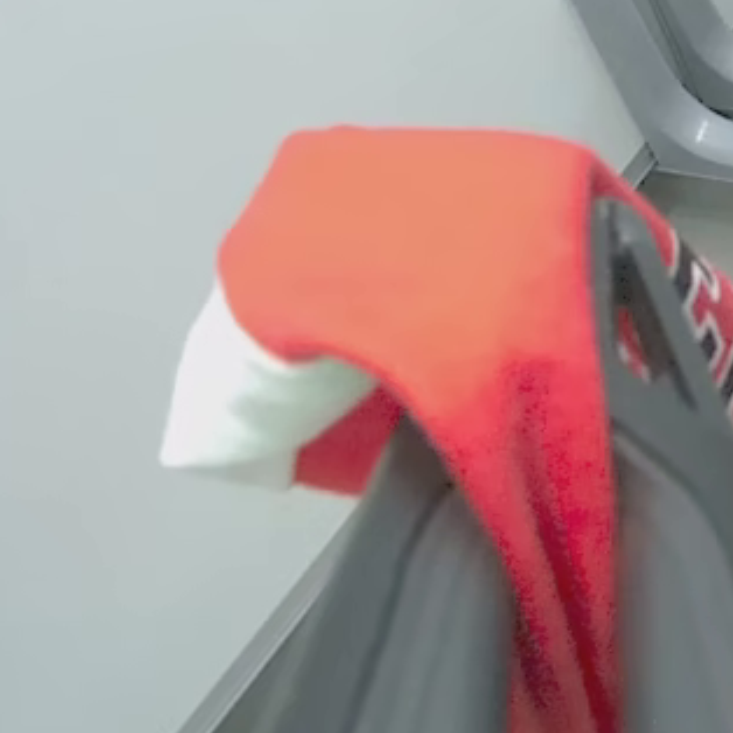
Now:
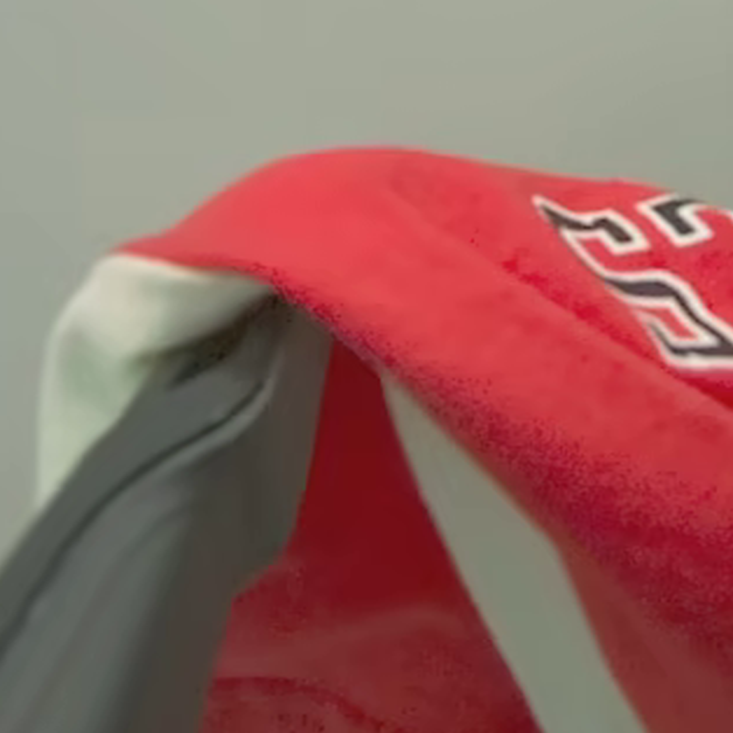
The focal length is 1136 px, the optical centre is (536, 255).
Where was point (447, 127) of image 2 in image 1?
out of view
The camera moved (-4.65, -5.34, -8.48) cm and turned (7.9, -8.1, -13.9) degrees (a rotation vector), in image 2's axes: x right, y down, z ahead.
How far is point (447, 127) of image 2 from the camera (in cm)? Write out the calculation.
In image 1: out of view, so can't triangulate
Estimated depth ≈ 71.0 cm
